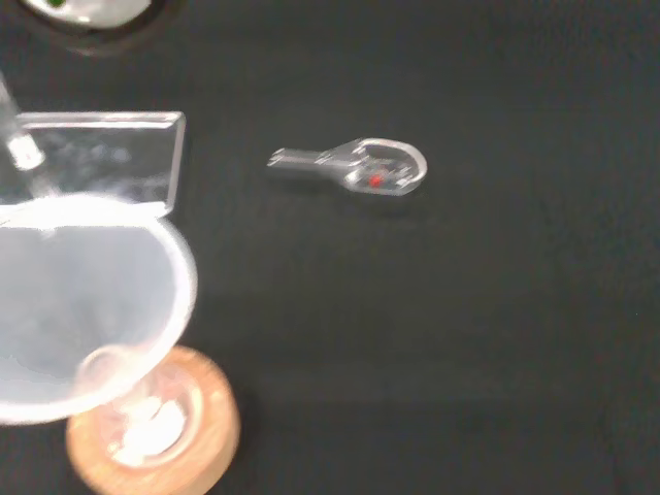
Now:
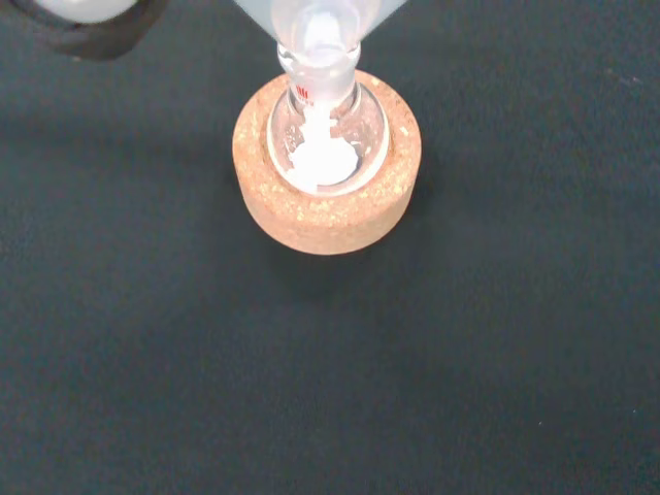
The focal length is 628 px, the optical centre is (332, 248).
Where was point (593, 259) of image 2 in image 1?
[393, 473]
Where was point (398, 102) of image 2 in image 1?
[209, 371]
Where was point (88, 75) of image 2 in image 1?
out of view
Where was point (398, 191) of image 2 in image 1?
[214, 450]
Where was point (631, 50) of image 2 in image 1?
[412, 279]
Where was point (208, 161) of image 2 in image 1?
[61, 436]
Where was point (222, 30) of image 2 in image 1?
hidden
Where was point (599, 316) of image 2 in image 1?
out of view
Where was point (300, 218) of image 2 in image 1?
[129, 492]
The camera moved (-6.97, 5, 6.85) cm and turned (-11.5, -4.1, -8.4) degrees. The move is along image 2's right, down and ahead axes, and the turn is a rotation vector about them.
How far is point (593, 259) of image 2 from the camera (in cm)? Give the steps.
Match in image 1: (393, 473)
Lens distortion: small
With the camera's turn undone = (393, 473) rotated by (11.5, 4.1, 8.4) degrees = (411, 349)
Parallax in x = 411 - 593 = -182 px
Pixels from centre = 411 - 332 = 79 px
Depth = (focal length * move right - pixels from centre * move ahead) / parallax = (628 * (-6.97) - 79 * 6.85) / (-182) = (-4377.16 - 541.15) / (-182) = -4918.31 / (-182) = 27.0 cm
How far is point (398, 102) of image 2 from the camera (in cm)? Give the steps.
Match in image 1: (209, 371)
Lens distortion: small
With the camera's turn undone = (209, 371) rotated by (11.5, 4.1, 8.4) degrees = (250, 228)
Parallax in x = 250 - 398 = -148 px
Pixels from centre = 250 - 332 = -82 px
Depth = (focal length * move right - pixels from centre * move ahead) / parallax = (628 * (-6.97) - (-82) * 6.85) / (-148) = (-4377.16 - (-561.7)) / (-148) = -3815.46 / (-148) = 25.8 cm
